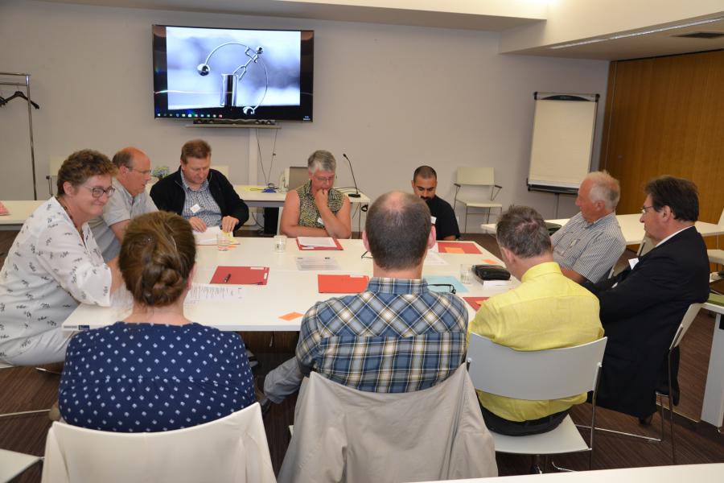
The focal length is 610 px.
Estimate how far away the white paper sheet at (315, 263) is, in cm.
329.5
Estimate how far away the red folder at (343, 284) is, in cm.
293.8
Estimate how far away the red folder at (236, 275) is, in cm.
299.8
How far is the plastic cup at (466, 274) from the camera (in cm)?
313.1
